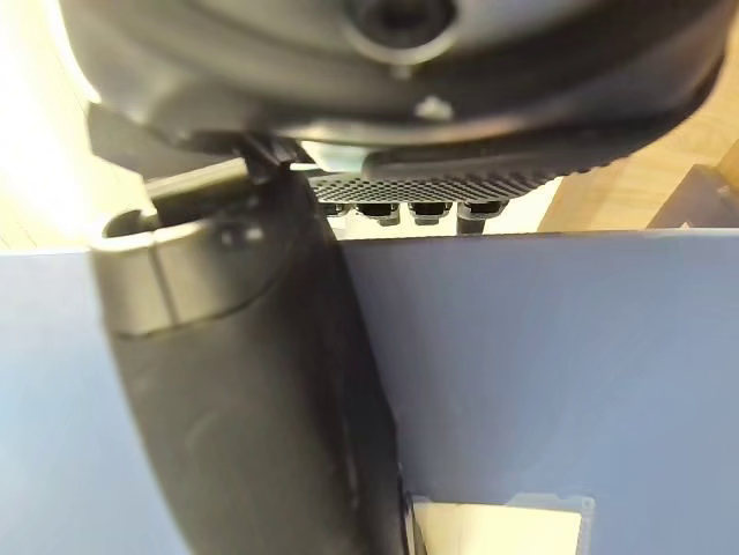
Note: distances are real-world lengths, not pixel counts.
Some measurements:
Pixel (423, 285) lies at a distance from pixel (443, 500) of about six centimetres.
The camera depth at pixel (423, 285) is eight centimetres.
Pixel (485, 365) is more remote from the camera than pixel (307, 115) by three centimetres.
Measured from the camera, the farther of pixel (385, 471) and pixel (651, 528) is pixel (651, 528).
